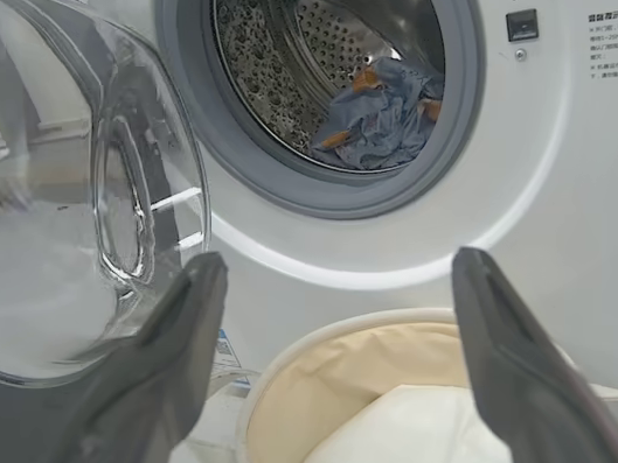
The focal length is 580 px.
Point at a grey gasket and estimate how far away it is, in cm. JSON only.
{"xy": [465, 71], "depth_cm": 47.0}
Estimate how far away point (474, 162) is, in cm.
51.1
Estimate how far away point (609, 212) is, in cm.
45.7
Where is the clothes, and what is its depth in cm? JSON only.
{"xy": [384, 119], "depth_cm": 65.2}
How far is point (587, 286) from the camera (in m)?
0.497
